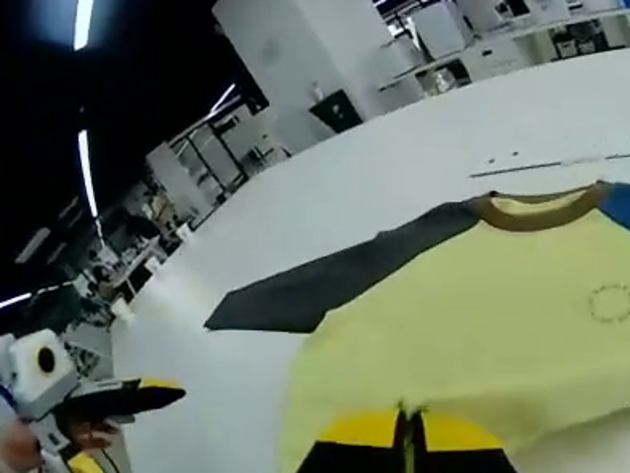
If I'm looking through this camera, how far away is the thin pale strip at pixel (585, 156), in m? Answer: about 0.268 m
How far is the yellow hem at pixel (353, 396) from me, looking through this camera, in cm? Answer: about 23.0 cm
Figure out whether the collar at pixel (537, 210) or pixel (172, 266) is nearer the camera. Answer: the collar at pixel (537, 210)
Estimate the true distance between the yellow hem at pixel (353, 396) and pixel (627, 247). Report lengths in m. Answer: about 0.231 m
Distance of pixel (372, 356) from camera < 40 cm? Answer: yes
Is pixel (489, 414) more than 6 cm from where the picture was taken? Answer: yes
